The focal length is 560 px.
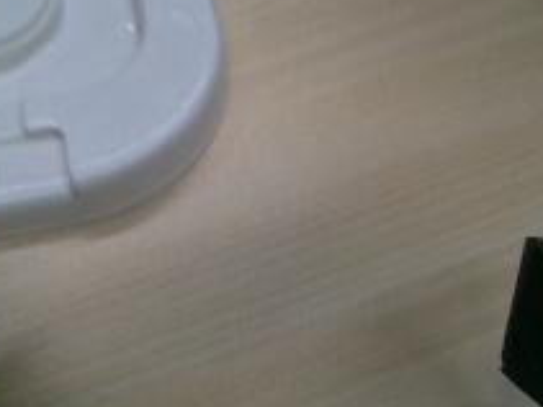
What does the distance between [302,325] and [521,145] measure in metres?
0.070

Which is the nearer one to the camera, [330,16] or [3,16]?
[3,16]

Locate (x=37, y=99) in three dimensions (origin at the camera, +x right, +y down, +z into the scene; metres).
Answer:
(-0.050, -0.022, 0.113)

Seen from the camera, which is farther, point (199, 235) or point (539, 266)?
point (199, 235)

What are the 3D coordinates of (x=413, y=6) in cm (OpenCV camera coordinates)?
(3.6, -5.2, 15.8)

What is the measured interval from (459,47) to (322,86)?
39 millimetres

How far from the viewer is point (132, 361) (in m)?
0.103

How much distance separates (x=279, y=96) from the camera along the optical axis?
0.137 metres

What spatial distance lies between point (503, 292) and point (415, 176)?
30 millimetres

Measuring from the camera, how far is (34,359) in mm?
100

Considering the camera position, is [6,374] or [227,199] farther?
[227,199]

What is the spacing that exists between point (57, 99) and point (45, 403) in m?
0.062

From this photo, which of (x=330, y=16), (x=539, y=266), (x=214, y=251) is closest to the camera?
(x=539, y=266)

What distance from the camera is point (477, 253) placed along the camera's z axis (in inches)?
4.96

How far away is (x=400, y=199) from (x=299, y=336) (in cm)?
3.9

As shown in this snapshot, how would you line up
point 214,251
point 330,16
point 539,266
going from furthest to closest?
point 330,16 → point 214,251 → point 539,266

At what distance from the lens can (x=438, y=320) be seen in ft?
0.385

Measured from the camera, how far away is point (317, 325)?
113 mm

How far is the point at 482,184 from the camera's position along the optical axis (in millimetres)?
135

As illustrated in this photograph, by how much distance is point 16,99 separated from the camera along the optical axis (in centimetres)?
11.7

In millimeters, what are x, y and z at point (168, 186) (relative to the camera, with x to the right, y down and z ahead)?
(-23, -4, 122)

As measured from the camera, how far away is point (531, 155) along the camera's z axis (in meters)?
0.140
